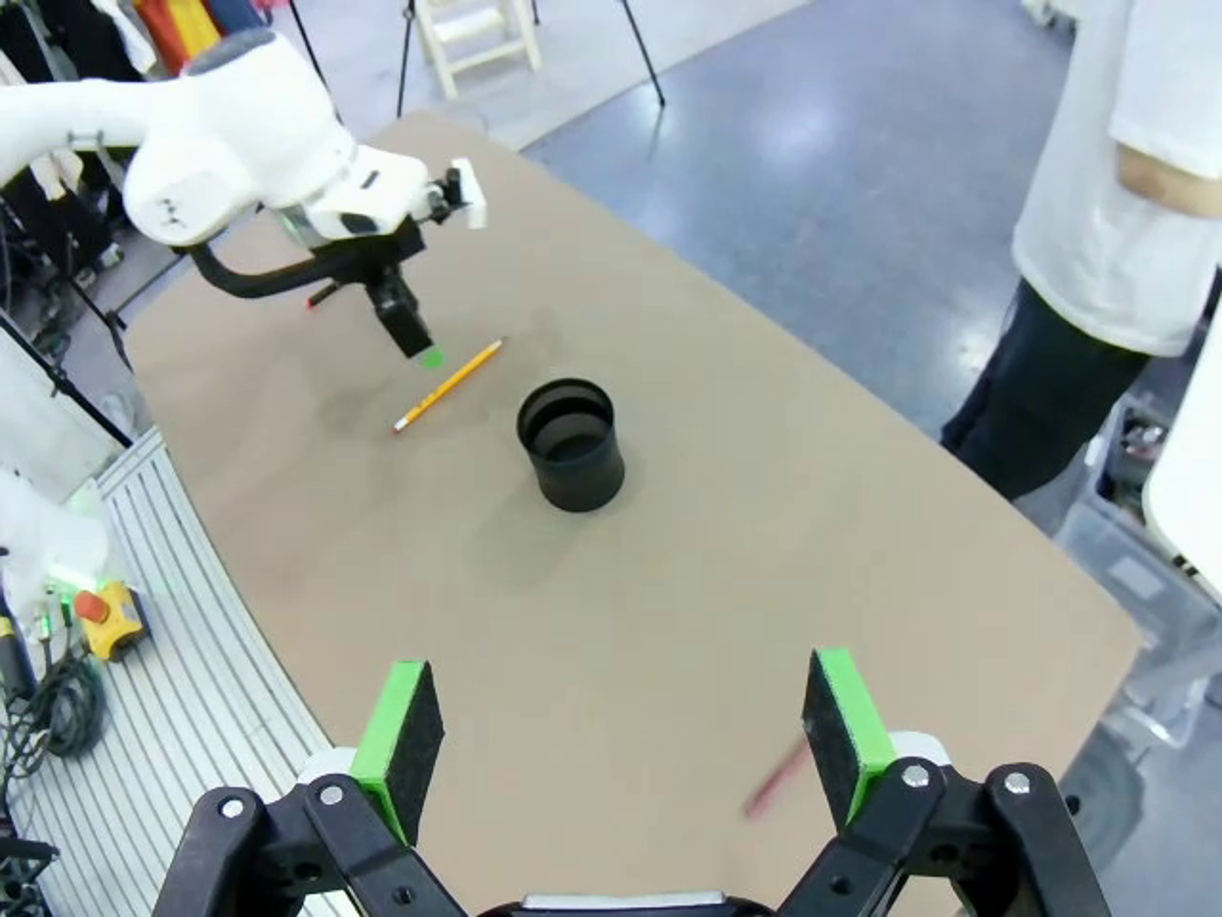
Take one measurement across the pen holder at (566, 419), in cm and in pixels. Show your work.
True span ≈ 12.1 cm
Opposite edges: (549, 382), (601, 505)
Apparent span = √((601 - 549)² + (505 - 382)²) = 134 px
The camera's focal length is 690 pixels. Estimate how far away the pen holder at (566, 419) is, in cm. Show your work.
Depth = focal length · true span / apparent span = 690 · 12.1 / 134 = 62.3 cm
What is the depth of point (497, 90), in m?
2.60
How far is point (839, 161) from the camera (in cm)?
220.0
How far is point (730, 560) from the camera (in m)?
0.60
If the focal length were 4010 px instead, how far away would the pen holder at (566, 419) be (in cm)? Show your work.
Depth = focal length · true span / apparent span = 4010 · 12.1 / 134 = 362.1 cm
